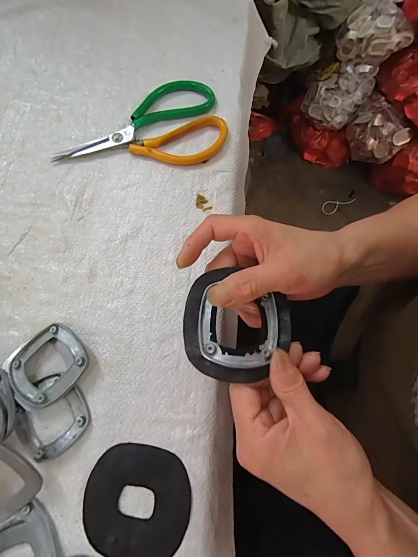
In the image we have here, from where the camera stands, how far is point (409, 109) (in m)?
0.90

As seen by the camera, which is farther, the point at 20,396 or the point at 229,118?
the point at 229,118

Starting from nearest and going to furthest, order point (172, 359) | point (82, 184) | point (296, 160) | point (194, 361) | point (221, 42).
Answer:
point (194, 361)
point (172, 359)
point (82, 184)
point (221, 42)
point (296, 160)

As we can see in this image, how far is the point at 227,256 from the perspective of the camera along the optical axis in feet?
0.77

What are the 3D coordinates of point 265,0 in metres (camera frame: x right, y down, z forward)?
(0.145, -0.716, 0.722)

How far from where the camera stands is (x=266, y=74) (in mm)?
933

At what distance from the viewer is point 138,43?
0.36 metres

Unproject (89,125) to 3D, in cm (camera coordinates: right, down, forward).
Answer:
(-14.2, -18.2, 33.6)

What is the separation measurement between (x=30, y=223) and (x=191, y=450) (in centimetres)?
26.9

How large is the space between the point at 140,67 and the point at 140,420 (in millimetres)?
398

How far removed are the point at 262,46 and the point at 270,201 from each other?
682 mm

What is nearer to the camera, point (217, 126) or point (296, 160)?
point (217, 126)

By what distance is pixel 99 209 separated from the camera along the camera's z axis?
0.31m

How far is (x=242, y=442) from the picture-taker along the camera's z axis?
0.646 feet

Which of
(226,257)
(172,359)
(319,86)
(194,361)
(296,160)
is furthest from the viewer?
(296,160)

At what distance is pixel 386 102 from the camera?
95.2 cm

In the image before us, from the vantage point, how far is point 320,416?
19.4cm

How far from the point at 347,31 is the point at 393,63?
17.4 centimetres

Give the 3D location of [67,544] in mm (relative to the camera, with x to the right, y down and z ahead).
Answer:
(-109, 203, 242)

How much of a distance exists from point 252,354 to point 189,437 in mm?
103

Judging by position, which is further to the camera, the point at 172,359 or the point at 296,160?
the point at 296,160

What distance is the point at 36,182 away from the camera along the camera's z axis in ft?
1.04

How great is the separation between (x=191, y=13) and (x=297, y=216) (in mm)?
805
